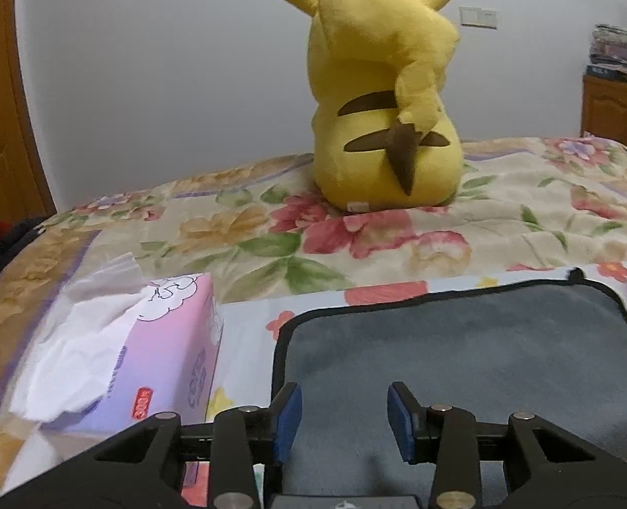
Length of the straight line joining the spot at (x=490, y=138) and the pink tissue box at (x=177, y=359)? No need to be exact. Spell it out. one hundred seventy centimetres
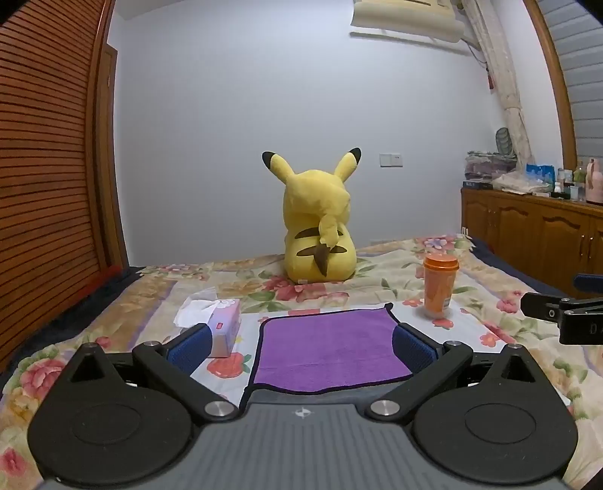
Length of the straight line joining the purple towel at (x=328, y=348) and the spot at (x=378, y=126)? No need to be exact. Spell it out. one hundred seventy-two centimetres
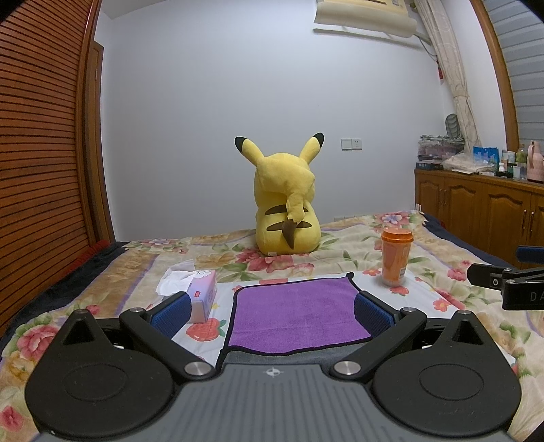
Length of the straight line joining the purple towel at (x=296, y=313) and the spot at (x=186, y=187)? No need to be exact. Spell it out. one hundred fifty-seven centimetres
